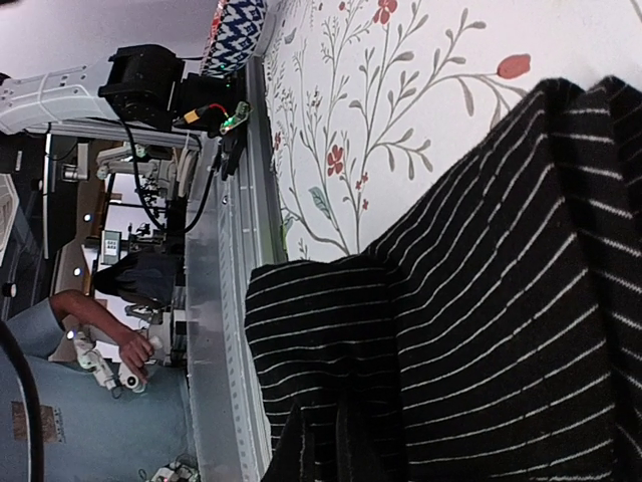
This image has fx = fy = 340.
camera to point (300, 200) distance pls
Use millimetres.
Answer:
around 190 millimetres
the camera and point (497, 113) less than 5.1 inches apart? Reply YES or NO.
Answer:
YES
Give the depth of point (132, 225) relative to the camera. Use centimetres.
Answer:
around 345 centimetres
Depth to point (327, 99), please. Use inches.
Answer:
around 7 inches
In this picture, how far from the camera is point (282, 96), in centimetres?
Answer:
around 24 centimetres
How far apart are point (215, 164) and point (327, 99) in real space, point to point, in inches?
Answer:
around 13 inches
